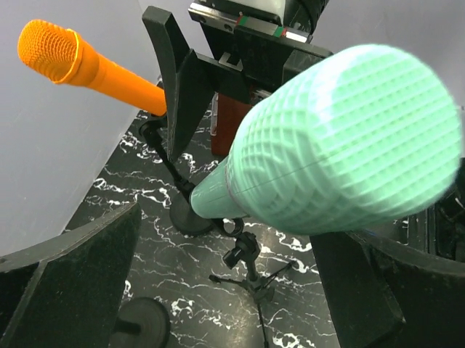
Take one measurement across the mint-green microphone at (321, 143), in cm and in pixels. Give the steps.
Real size ≈ 3.6 cm
Edges: (303, 72), (343, 230)
Size in the image = √((343 − 303)² + (230 − 72)²) = 163 px
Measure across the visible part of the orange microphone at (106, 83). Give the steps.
Real size ≈ 15.4 cm
Edges: (22, 30), (155, 115)
Size in the image = √((155 − 22)² + (115 − 30)²) = 158 px
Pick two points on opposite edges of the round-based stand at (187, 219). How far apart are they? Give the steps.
Real size ≈ 9.8 cm
Edges: (171, 204), (203, 234)
Size in the image = √((203 − 171)² + (234 − 204)²) = 44 px
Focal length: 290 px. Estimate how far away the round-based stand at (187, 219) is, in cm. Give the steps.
Depth = focal length × real size ÷ size in the image = 290 × 9.8 ÷ 44 = 64.6 cm
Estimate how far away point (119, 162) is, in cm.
72.9
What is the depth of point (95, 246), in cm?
10.0
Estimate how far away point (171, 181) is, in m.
0.677
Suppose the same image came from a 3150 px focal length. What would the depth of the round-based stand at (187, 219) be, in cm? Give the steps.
Depth = focal length × real size ÷ size in the image = 3150 × 9.8 ÷ 44 = 701.6 cm
